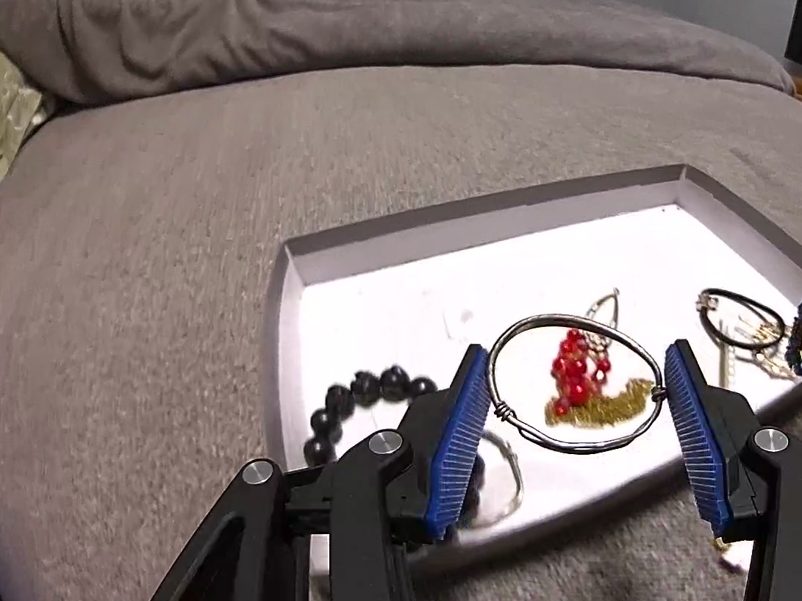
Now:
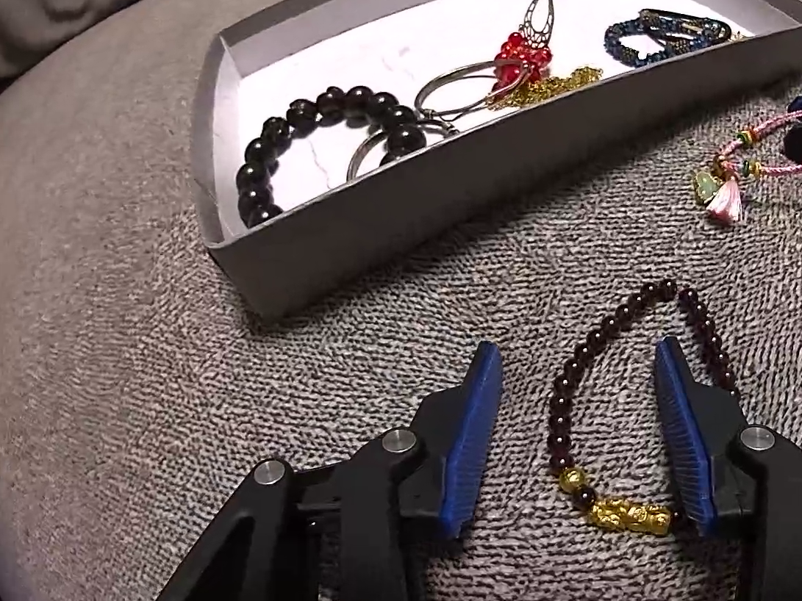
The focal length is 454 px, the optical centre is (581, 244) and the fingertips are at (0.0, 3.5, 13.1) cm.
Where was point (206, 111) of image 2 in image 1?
[271, 341]
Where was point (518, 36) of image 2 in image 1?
[581, 333]
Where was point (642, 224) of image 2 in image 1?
[662, 565]
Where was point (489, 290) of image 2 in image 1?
out of view
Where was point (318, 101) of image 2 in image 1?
[382, 378]
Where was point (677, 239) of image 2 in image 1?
[689, 578]
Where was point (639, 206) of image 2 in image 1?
[663, 549]
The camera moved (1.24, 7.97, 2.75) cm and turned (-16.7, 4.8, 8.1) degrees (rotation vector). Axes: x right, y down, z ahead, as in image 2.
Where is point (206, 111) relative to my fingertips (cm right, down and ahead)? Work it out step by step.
Same point in image 1: (271, 341)
Lens distortion: too large to triangulate
Depth by eye ≈ 13.7 cm
Right of the camera ≈ -15.9 cm
Down from the camera ≈ -5.7 cm
From the fingertips = (right, down, depth) − fingertips = (-15.9, -5.7, 13.7) − (0.0, 3.5, 13.1) = (-15.9, -9.2, 0.6) cm
Would the fingertips close on that exact spot? no
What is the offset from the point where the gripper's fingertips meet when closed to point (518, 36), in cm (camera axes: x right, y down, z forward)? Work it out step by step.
Same point in image 1: (581, 333)
Lens distortion: too large to triangulate
Depth by eye ≈ 20.3 cm
Right of the camera ≈ -3.1 cm
Down from the camera ≈ -10.1 cm
From the fingertips = (right, down, depth) − fingertips = (-3.1, -10.1, 20.3) − (0.0, 3.5, 13.1) = (-3.1, -13.6, 7.2) cm
Would the fingertips close on that exact spot? no
